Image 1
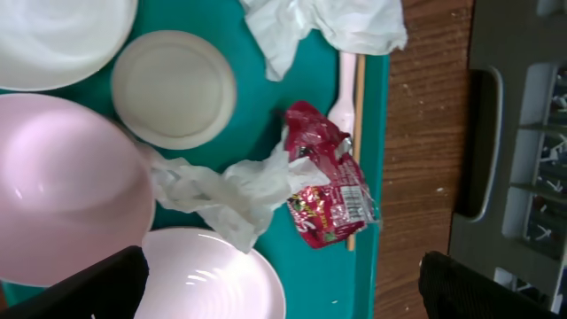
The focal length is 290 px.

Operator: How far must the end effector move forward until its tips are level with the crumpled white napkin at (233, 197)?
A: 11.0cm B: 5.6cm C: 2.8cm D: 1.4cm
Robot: A
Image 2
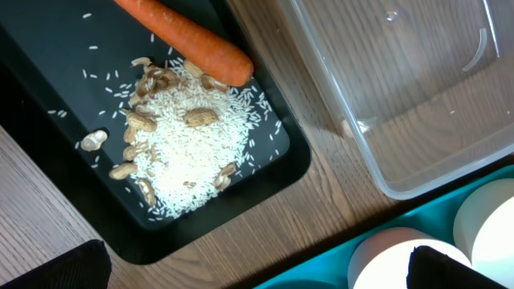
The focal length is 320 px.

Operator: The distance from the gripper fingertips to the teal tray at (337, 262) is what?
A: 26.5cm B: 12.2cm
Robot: A
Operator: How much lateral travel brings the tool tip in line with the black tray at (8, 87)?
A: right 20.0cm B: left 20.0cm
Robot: B
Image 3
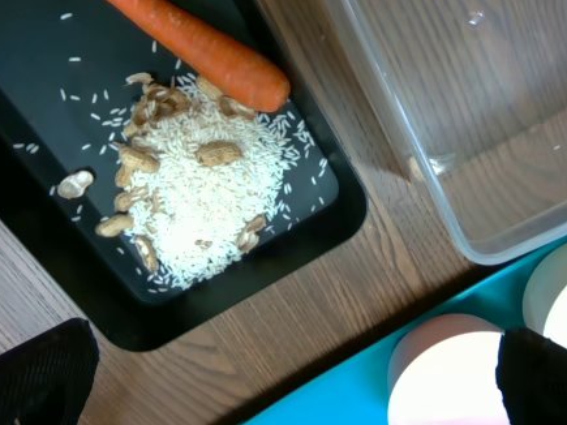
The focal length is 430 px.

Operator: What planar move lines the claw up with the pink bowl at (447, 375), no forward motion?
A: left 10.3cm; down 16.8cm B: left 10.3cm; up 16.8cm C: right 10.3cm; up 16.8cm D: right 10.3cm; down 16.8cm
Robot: D
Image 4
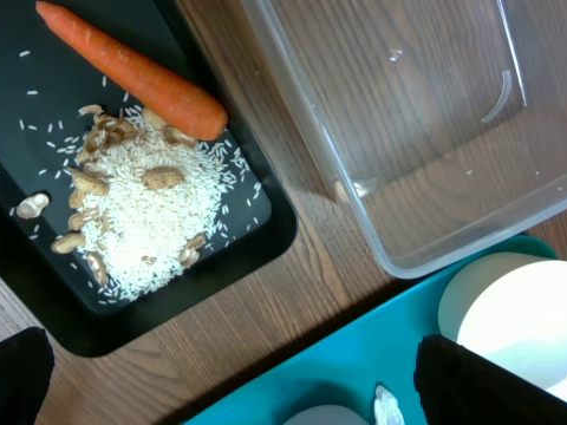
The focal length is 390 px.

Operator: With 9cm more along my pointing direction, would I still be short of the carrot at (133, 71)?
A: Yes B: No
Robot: A
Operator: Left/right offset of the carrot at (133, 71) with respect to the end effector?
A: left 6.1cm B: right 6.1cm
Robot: A
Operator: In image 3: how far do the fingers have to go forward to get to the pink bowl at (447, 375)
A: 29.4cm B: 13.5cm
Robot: B
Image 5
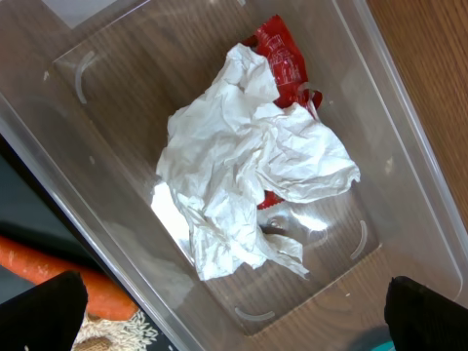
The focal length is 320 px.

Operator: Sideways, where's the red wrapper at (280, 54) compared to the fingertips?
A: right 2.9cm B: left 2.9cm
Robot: A
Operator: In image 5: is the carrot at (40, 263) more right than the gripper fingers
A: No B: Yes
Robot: A
